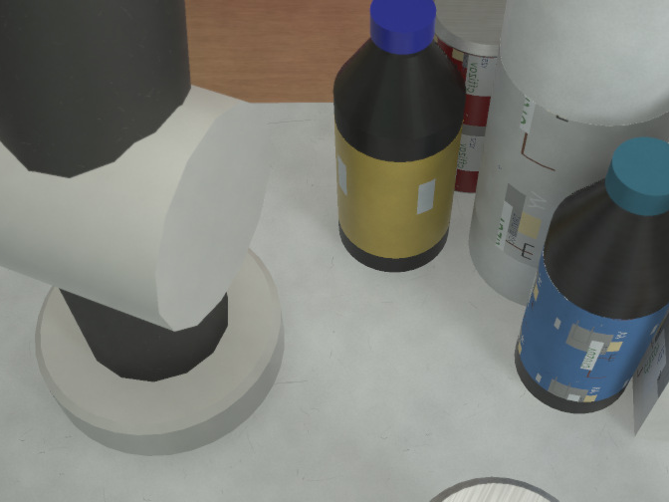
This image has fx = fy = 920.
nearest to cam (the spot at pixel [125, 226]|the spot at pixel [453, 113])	spot at pixel [125, 226]
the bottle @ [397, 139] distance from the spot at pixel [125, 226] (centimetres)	15.5
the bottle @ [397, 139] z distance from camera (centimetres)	44.0
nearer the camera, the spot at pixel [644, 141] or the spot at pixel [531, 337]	spot at pixel [644, 141]
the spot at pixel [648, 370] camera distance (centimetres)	46.0
